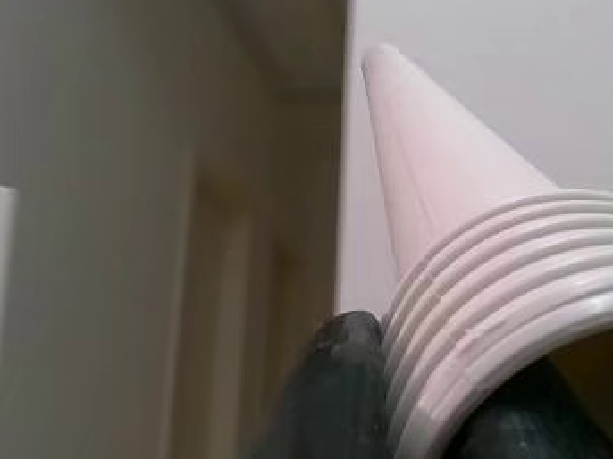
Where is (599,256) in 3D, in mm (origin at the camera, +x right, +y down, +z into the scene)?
(27, 2, 67)

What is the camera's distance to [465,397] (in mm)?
63

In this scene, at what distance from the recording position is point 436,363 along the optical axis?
2.67 inches

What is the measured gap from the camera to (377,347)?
77 millimetres

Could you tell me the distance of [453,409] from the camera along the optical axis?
0.207ft

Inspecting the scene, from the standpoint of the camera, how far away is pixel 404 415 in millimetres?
68

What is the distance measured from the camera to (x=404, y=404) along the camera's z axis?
0.068 meters

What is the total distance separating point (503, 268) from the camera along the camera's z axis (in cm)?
7.0

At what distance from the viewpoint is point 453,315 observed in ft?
0.232

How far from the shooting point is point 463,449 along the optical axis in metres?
0.062
